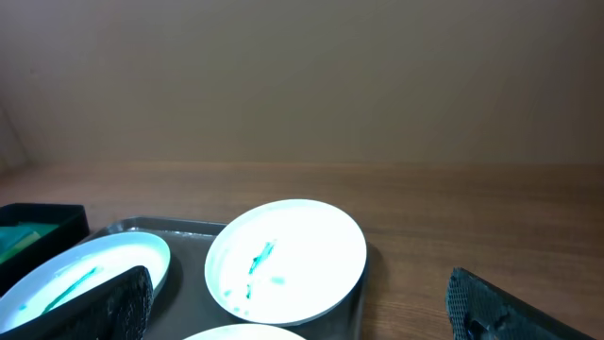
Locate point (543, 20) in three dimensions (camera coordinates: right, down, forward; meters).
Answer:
(0.364, -0.222, 0.453)

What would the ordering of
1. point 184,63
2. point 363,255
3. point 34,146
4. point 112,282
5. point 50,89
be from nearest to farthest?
point 112,282, point 363,255, point 184,63, point 50,89, point 34,146

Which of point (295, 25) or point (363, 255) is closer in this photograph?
point (363, 255)

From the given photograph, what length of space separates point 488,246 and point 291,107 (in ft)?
1.334

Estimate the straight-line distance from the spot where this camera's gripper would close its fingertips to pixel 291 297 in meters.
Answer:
0.242

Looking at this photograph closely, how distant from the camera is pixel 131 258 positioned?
0.407 m

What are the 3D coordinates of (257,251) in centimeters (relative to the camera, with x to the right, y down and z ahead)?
(-5.2, 10.2, 37.8)

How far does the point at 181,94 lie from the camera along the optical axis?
660 millimetres

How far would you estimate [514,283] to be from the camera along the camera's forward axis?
1.025 feet

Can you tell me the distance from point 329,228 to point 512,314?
0.321 metres

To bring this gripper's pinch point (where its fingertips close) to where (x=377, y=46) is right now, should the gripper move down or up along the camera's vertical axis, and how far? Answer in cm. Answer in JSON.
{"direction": "up", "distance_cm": 24.4}

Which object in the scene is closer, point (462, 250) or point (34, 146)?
point (462, 250)

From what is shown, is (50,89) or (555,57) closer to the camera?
(555,57)

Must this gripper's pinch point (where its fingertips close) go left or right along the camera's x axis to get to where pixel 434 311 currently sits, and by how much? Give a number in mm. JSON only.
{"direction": "right", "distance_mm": 131}

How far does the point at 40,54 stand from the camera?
27.77 inches

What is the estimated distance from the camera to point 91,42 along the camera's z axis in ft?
2.164

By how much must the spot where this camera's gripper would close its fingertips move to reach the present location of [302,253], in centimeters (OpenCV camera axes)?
(0.4, 6.7, 27.4)

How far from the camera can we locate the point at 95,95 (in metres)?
0.718

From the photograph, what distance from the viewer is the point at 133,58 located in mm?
650

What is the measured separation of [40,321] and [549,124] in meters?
0.661

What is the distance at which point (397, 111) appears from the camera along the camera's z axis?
0.564 meters

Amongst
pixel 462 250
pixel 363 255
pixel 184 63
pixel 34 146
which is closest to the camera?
pixel 363 255

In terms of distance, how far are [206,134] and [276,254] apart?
40.7cm

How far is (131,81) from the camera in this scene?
67.6 centimetres

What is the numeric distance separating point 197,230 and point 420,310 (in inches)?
12.32

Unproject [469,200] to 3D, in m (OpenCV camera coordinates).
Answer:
(0.257, 0.048, 0.459)

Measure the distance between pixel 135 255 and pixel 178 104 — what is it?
0.371 meters
